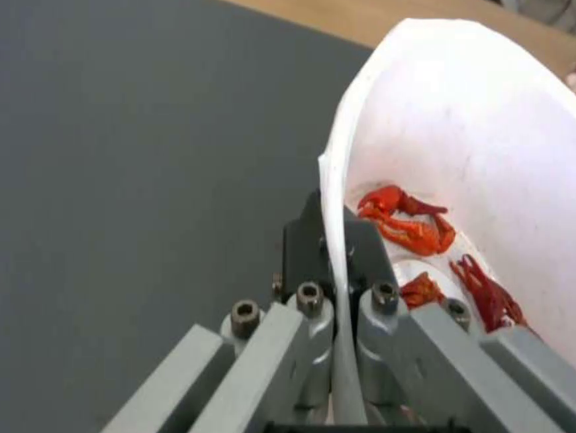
what is distance of pixel (x=19, y=113) to the camera
In centimeters, please.
Answer: 24.8 cm
dist pixel (x=110, y=402) to pixel (x=25, y=169), in centimeters?
Answer: 14.1 cm
Hey, which is nearer the camera, pixel (x=110, y=402) or pixel (x=191, y=268)?
Answer: pixel (x=110, y=402)
I want to know how far pixel (x=19, y=113) is from pixel (x=77, y=293). In centimeters, please.
Answer: 12.5 cm
